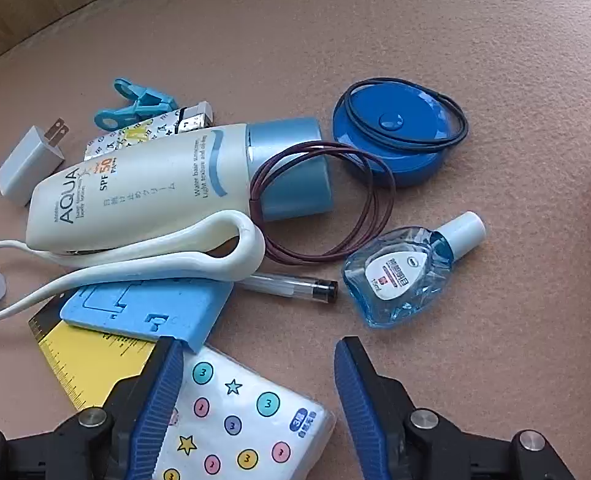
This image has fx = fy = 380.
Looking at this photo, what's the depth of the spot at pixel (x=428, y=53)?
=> 170 millimeters
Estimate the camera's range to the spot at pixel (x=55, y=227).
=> 142 millimeters
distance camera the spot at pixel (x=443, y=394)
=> 119 millimeters
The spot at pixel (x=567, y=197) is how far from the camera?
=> 129 millimeters
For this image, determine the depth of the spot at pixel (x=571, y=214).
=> 127 millimeters
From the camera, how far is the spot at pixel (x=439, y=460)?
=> 63 millimeters
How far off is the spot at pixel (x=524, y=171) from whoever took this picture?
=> 138 millimeters
